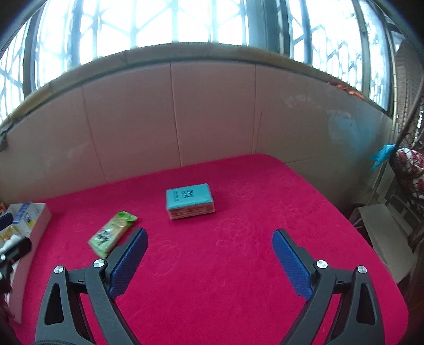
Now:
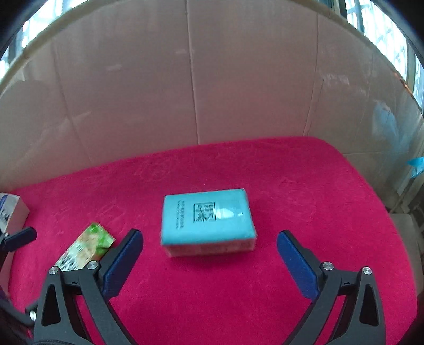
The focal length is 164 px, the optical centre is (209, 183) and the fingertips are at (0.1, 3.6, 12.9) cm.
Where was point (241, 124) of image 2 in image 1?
[207, 150]
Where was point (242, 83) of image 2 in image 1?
[206, 123]
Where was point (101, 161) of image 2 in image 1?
[115, 179]
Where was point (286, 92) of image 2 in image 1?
[235, 125]
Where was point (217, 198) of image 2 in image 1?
[193, 188]
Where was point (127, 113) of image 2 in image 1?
[135, 145]
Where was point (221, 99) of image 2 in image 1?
[194, 135]
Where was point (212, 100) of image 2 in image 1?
[188, 136]
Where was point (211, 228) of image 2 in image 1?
[191, 200]
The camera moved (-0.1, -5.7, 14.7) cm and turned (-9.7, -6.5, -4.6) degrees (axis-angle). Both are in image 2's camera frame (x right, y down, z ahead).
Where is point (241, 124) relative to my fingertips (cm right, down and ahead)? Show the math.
In image 1: (207, 150)
Lens distortion: too large to triangulate
Depth by eye ≈ 24.0 cm
Right of the camera ≈ 5.0 cm
Down from the camera ≈ -9.1 cm
From the fingertips = (right, down, depth) − fingertips = (5.0, -9.1, 24.0) − (0.1, 3.6, 12.9) = (4.9, -12.7, 11.1) cm
Between the fingers? no
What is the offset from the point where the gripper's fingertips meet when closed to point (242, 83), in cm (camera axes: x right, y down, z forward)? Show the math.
In image 1: (206, 123)
Lens distortion: too large to triangulate
Depth by eye ≈ 19.4 cm
Right of the camera ≈ 4.5 cm
Down from the camera ≈ -13.8 cm
From the fingertips = (right, down, depth) − fingertips = (4.5, -13.8, 19.4) − (0.1, 3.6, 12.9) = (4.4, -17.4, 6.5) cm
Between the fingers? no
